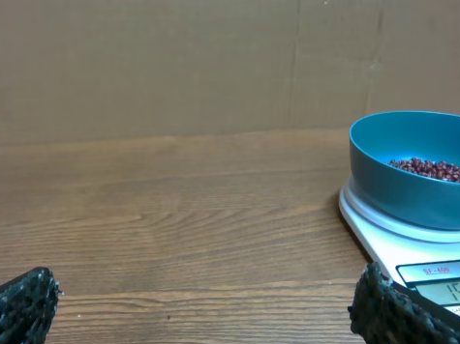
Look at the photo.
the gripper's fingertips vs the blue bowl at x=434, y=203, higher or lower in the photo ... Lower.
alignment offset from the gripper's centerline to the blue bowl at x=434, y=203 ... 7.6 inches right, 2.6 inches down.
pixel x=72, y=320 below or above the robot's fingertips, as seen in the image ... Below.
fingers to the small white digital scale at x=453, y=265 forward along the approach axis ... 5.8 inches.
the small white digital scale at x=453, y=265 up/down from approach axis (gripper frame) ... 4.9 inches down.
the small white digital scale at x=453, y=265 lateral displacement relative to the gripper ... 8.7 inches right.
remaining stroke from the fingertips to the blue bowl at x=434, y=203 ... 6.3 inches.
